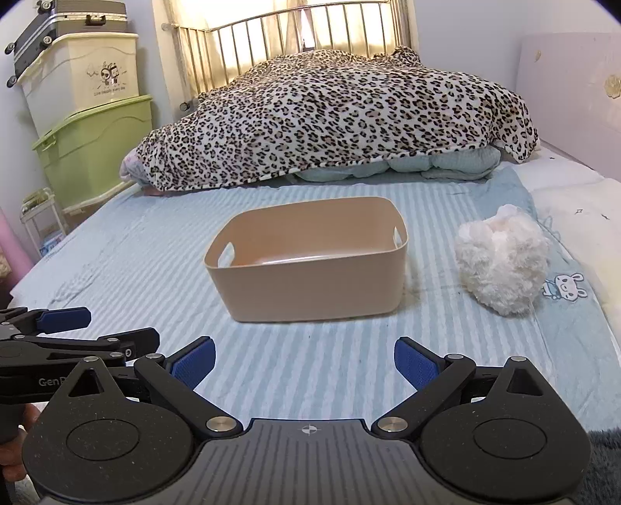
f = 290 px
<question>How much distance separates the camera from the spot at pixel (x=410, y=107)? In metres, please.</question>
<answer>0.695 metres</answer>
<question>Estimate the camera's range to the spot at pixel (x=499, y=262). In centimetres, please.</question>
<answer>35.2 centimetres</answer>
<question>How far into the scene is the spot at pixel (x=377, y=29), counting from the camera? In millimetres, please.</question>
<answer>1422 millimetres</answer>
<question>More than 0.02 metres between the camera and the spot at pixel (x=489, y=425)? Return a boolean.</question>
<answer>True</answer>
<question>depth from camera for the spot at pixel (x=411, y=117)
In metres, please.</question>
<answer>0.706 metres</answer>
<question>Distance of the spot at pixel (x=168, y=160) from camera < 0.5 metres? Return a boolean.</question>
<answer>False</answer>
